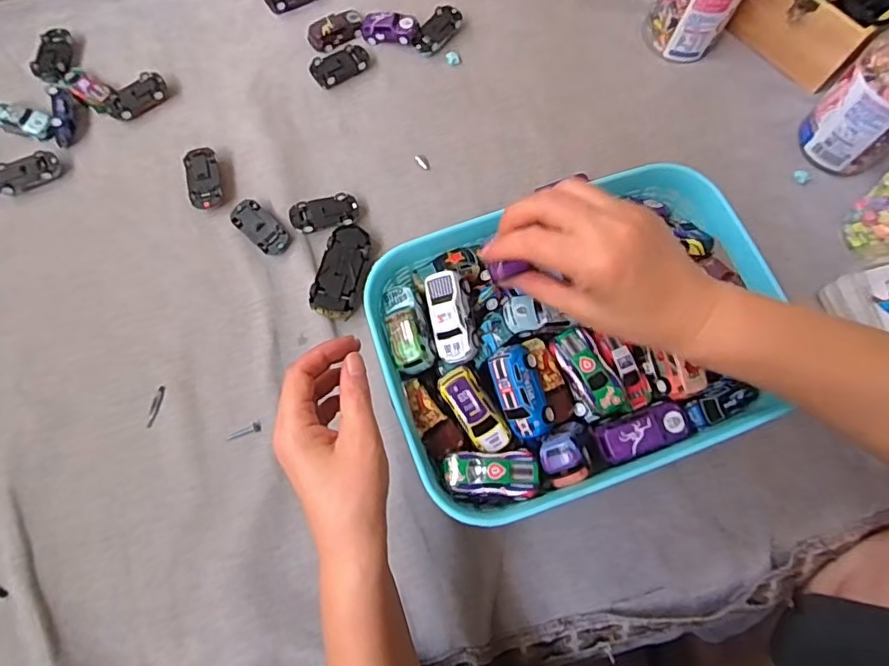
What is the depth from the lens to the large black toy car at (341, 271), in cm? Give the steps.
Opposite edges: (361, 227), (327, 317)
Real size across the line of sight ~ 9.1 cm
Size in pixels = sqrt((361 - 327)**2 + (317 - 227)**2) = 96 px
Focal length ~ 560 px
Depth = focal length * real size / size in pixels = 560 * 9.1 / 96 = 53.1 cm
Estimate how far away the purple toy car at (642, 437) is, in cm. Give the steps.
Opposite edges: (598, 449), (686, 415)
Real size across the line of sight ~ 6.5 cm
Size in pixels = sqrt((686 - 598)**2 + (449 - 415)**2) = 94 px
Depth = focal length * real size / size in pixels = 560 * 6.5 / 94 = 38.7 cm
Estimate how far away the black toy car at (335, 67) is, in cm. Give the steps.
Opposite edges: (312, 77), (367, 52)
Real size across the line of sight ~ 6.6 cm
Size in pixels = sqrt((367 - 312)**2 + (77 - 52)**2) = 60 px
Depth = focal length * real size / size in pixels = 560 * 6.6 / 60 = 61.6 cm
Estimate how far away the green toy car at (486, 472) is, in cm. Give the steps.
Opposite edges: (444, 479), (541, 474)
Real size across the line of sight ~ 6.3 cm
Size in pixels = sqrt((541 - 444)**2 + (479 - 474)**2) = 97 px
Depth = focal length * real size / size in pixels = 560 * 6.3 / 97 = 36.4 cm
